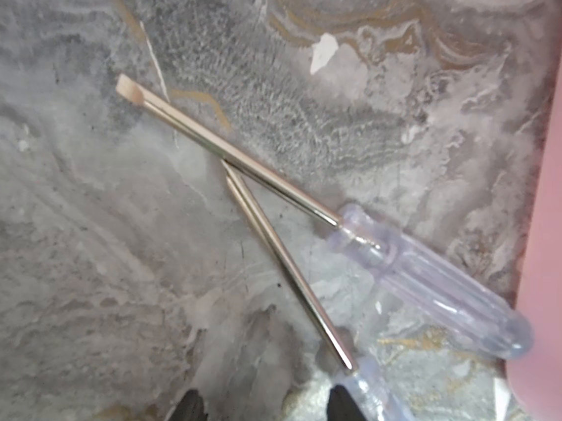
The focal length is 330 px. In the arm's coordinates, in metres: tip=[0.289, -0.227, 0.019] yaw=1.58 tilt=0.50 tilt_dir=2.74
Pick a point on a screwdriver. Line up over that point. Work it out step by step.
Screwdriver: at (410, 271)
Where the gripper would land: (255, 395)
Offset right in the picture ≈ 0.053 m
Offset up in the picture ≈ 0.034 m
Picture right, in the arm's axes = (cos(yaw), sin(yaw)) = (cos(1.58), sin(1.58)) = (-0.009, 1.000)
Picture up, in the arm's axes = (-sin(yaw), cos(yaw)) = (-1.000, -0.009)
Move = offset right * picture right + offset up * picture up = 0.053 * (-0.009, 1.000) + 0.034 * (-1.000, -0.009) = (-0.034, 0.053) m
Target = tip + move = (0.289, -0.227) + (-0.034, 0.053) = (0.255, -0.174) m
Distance to move = sqrt((-0.034)^2 + 0.053^2) = 0.063 m
Lined up to begin with (within 0.02 m)? 0.063 >= 0.02, so no
